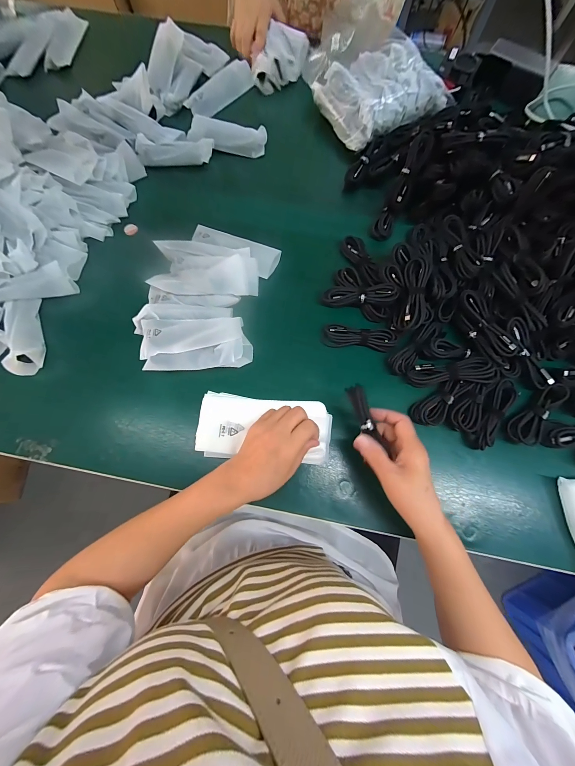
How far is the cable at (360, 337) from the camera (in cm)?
43.0
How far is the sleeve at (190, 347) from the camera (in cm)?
40.7
